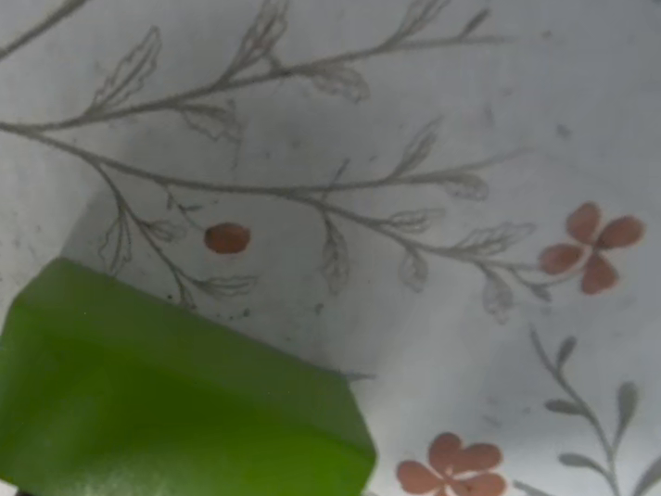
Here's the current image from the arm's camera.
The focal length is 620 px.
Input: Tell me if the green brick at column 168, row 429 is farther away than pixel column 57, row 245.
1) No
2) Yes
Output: 1) No
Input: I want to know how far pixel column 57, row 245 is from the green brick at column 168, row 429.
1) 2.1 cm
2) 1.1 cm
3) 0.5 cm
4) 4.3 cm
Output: 4) 4.3 cm
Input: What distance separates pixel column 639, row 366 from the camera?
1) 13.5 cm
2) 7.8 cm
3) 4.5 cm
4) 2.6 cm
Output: 1) 13.5 cm
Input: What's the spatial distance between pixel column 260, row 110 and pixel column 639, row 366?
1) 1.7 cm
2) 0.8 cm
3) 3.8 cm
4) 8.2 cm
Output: 4) 8.2 cm
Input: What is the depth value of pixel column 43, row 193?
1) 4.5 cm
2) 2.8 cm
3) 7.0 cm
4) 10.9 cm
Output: 4) 10.9 cm
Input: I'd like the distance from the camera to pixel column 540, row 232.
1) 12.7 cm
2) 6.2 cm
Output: 1) 12.7 cm
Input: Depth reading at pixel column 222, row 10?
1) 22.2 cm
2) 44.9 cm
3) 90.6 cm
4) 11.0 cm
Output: 4) 11.0 cm
